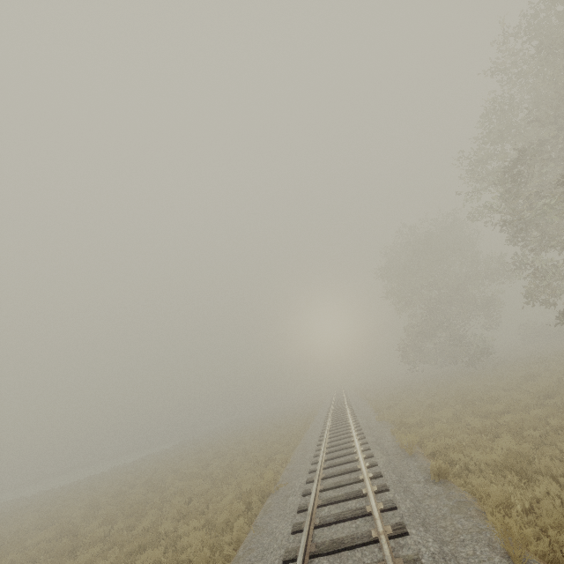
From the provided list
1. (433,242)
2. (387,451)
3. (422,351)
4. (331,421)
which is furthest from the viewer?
(422,351)

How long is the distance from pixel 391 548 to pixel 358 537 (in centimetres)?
75

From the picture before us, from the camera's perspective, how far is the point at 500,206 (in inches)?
555

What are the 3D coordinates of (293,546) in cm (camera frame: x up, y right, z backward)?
(-564, 25, -600)

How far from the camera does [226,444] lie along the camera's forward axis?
26859 millimetres

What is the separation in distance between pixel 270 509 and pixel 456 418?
10.3 m

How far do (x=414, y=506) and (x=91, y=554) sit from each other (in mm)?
10374

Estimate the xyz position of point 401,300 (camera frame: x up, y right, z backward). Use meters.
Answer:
(-1.97, 13.03, -30.78)

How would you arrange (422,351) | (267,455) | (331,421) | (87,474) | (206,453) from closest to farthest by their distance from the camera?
1. (267,455)
2. (331,421)
3. (206,453)
4. (422,351)
5. (87,474)

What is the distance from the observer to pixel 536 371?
60.8 feet

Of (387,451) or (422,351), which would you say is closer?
(387,451)

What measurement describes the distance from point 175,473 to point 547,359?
29296 mm

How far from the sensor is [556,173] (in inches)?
639

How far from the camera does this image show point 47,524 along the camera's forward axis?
16.0 m

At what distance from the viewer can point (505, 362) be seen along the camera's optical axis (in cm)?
2730

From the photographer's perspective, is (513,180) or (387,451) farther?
(513,180)

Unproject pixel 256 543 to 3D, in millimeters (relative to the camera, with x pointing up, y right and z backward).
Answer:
(-6406, -616, -6914)

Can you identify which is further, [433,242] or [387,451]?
[433,242]

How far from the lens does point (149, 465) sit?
28234mm

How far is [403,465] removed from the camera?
916cm

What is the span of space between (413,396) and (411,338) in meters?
10.3

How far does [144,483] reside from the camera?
18953 millimetres
